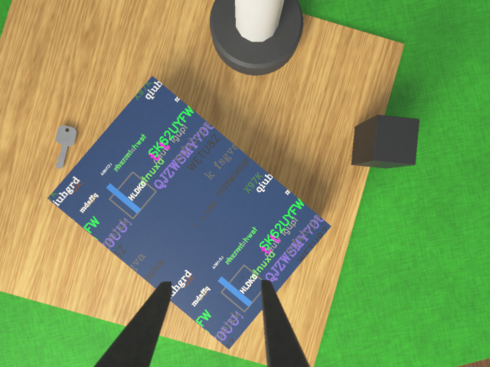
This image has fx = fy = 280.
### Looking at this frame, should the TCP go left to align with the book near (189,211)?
Yes.

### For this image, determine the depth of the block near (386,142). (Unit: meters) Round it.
0.24 meters.

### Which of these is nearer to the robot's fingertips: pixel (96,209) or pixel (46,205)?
Pixel (96,209).

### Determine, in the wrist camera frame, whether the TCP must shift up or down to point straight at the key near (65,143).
Up.

